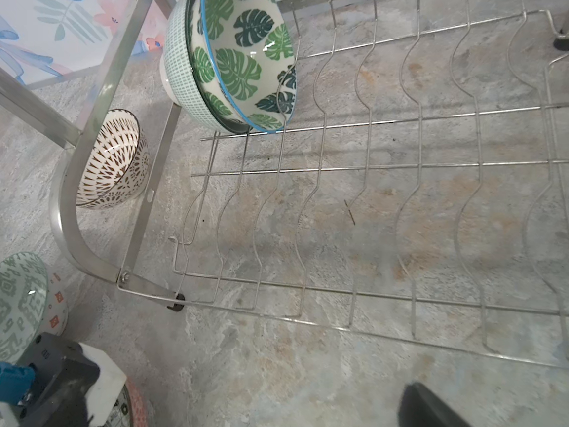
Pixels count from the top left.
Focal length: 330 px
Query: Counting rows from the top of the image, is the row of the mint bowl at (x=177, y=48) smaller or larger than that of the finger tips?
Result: smaller
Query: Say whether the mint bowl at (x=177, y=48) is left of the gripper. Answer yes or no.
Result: yes
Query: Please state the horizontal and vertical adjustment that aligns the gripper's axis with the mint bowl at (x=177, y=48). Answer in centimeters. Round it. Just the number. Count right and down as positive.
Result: -4, -8
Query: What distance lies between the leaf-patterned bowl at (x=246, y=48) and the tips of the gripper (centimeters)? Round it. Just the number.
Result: 28
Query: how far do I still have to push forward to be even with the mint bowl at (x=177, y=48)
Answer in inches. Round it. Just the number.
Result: 8
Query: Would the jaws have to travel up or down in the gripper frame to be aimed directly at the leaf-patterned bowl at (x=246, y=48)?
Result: up
